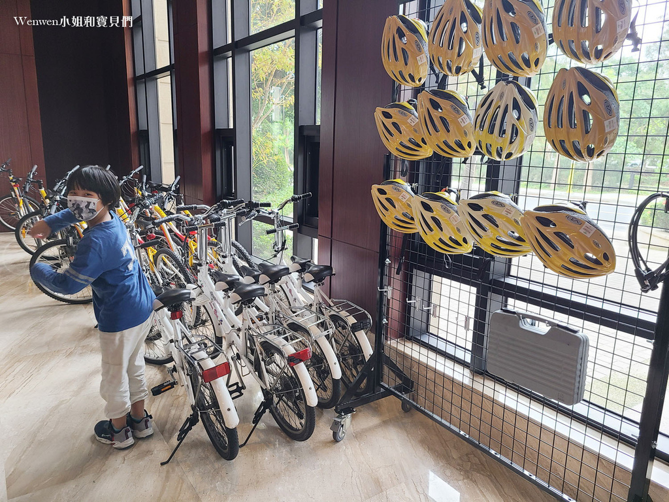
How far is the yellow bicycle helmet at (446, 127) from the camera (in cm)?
177.1
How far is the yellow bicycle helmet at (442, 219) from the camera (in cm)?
183.8
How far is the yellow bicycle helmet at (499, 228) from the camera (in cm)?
163.5
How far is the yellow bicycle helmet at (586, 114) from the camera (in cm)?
135.7
